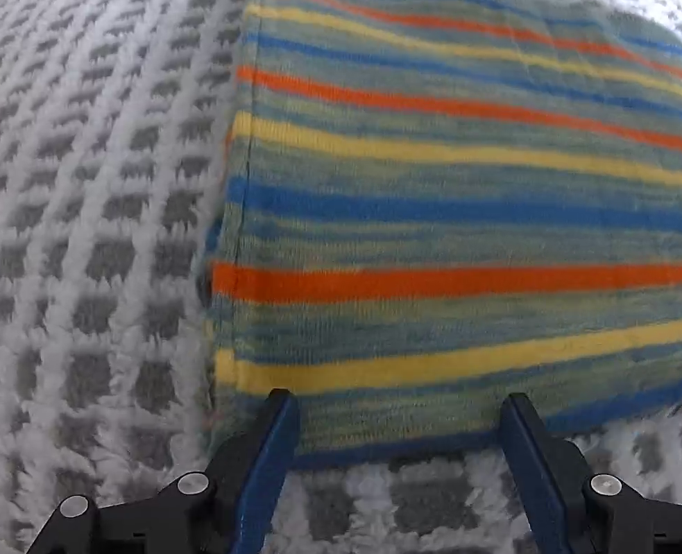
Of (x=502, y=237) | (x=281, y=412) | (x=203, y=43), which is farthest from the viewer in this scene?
(x=203, y=43)

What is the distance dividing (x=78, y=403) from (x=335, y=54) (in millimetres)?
163

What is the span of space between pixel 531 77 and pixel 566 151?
1.92 inches

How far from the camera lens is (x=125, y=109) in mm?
167

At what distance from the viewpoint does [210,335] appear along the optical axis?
0.12 meters

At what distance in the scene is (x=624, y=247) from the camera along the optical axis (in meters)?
0.14

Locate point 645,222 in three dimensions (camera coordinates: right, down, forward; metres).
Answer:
(0.121, -0.023, 0.139)

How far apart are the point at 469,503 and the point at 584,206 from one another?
4.44 inches

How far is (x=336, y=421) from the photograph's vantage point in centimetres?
11.1

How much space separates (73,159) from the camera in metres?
0.15

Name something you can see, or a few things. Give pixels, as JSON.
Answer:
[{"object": "blanket", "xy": [21, 179]}]

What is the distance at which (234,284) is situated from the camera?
12.3 centimetres

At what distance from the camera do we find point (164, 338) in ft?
0.41

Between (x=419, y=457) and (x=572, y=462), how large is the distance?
46mm

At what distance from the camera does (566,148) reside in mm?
152

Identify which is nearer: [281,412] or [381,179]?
[281,412]

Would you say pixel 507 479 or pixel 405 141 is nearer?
pixel 507 479

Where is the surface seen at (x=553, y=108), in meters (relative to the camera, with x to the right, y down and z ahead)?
(0.092, -0.077, 0.163)
